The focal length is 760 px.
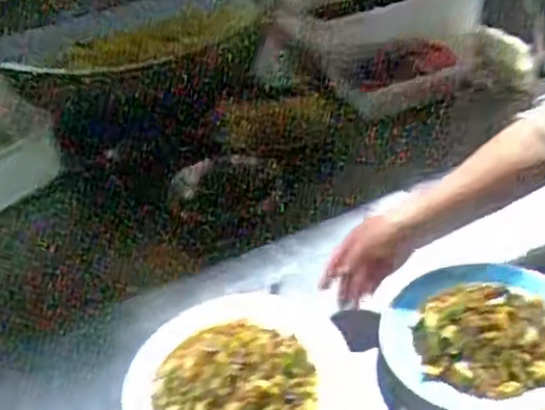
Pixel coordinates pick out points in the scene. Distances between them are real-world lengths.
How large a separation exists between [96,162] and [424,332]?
0.476 m

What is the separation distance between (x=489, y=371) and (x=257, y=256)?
1.222 ft

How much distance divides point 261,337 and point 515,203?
370 millimetres

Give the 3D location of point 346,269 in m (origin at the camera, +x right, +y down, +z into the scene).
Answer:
(0.092, 0.081, 0.950)

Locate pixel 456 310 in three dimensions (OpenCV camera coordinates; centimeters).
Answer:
(21.3, 12.3, 87.5)

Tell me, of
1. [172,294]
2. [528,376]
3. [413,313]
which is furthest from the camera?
[172,294]

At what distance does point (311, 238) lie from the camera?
109.0cm

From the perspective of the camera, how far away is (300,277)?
1.027 metres

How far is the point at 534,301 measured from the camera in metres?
0.900

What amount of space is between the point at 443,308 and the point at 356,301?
12.7cm

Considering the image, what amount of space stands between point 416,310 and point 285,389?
0.648ft

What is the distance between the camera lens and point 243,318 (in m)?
0.963

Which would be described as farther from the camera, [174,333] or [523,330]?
[174,333]

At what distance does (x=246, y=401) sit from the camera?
83.7 centimetres

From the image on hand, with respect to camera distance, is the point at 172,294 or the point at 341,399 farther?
the point at 172,294

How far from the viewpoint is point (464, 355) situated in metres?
0.848

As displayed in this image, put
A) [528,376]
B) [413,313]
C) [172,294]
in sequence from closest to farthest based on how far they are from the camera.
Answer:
[528,376], [413,313], [172,294]

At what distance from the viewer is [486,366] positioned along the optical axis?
835 millimetres

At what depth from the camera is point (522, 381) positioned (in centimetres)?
82.2

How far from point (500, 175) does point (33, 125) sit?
65.3cm

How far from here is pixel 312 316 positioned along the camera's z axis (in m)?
0.962

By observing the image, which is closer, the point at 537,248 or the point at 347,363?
the point at 347,363

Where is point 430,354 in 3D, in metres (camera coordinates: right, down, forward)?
(0.180, 0.171, 0.861)
